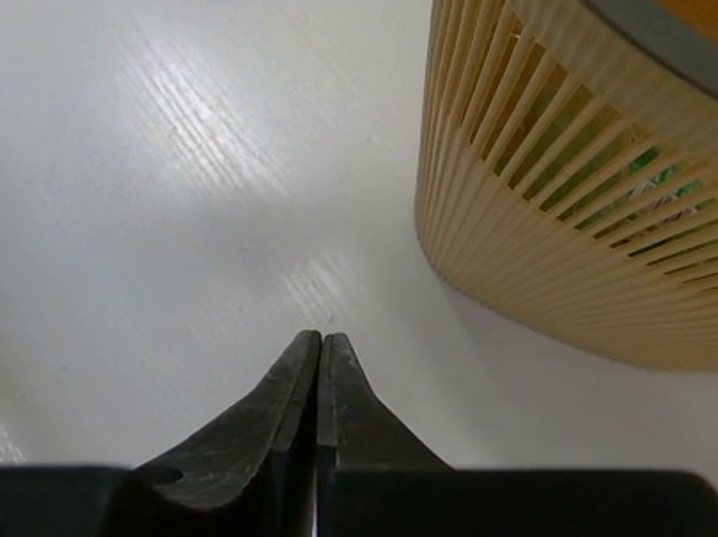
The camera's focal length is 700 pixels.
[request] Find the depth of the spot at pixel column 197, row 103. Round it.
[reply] 0.42 meters
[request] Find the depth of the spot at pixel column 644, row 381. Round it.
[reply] 0.39 meters
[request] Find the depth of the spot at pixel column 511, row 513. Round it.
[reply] 0.03 meters
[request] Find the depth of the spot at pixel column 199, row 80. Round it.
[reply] 0.42 meters
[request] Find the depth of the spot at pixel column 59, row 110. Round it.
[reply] 0.41 meters
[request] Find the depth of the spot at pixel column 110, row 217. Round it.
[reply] 0.40 meters
